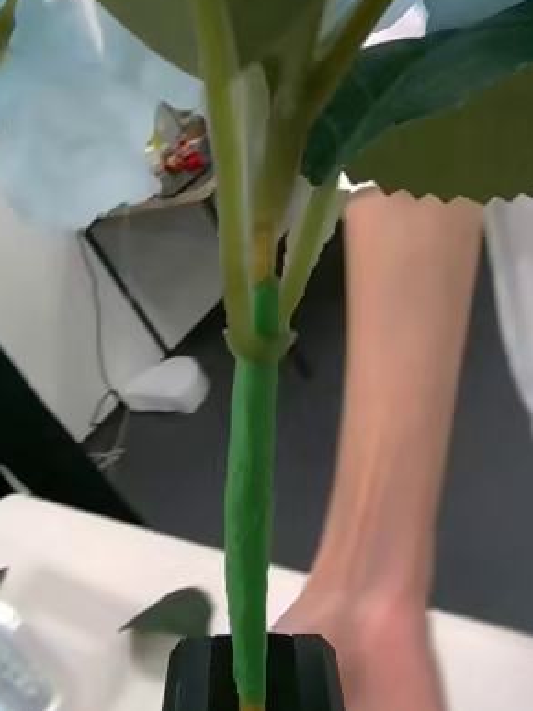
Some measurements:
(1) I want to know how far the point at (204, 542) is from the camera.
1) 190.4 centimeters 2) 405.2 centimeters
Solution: 1) 190.4 centimeters
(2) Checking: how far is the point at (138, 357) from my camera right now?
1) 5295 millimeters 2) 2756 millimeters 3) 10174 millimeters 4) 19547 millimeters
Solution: 2) 2756 millimeters
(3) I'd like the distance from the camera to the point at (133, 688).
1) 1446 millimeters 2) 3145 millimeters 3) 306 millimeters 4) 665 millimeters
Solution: 4) 665 millimeters
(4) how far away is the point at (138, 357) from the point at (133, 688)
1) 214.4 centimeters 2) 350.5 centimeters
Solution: 1) 214.4 centimeters
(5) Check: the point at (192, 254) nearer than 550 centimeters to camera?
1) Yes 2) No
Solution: 1) Yes
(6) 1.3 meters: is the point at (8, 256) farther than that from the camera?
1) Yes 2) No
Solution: 1) Yes
